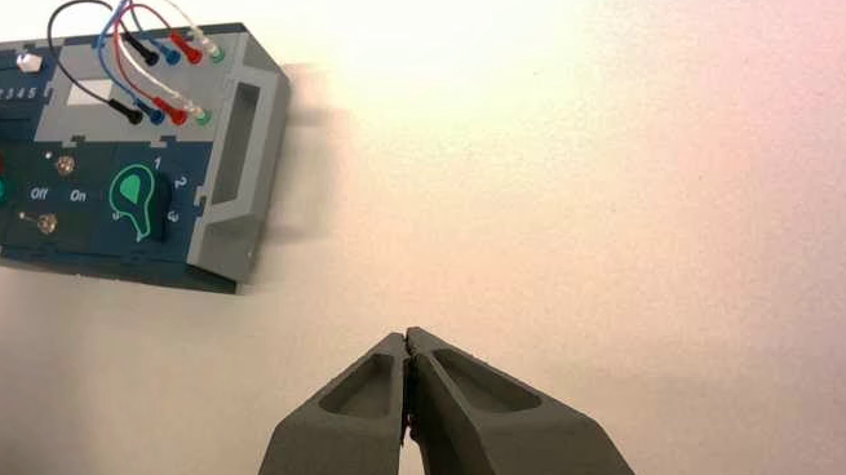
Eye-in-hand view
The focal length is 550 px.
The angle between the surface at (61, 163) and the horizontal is 1°.
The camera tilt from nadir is 21°.
